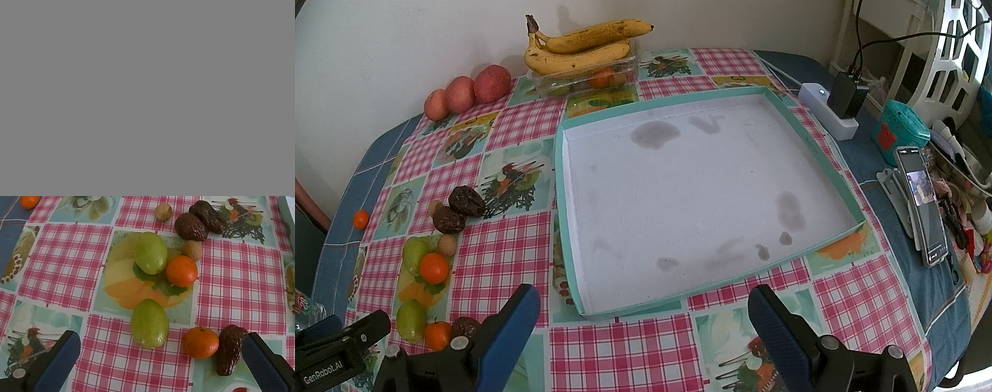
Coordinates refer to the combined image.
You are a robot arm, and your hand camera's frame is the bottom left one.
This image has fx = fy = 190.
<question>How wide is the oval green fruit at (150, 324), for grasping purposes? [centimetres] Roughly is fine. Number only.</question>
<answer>4</answer>
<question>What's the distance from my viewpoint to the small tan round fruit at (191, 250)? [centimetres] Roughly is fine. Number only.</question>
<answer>23</answer>
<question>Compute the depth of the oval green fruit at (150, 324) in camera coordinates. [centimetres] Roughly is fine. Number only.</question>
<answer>18</answer>
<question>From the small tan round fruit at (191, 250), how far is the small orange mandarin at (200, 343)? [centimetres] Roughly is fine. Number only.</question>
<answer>11</answer>
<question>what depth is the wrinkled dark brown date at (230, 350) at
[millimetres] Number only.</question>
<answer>176</answer>
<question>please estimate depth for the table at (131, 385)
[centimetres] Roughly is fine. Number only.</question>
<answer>18</answer>
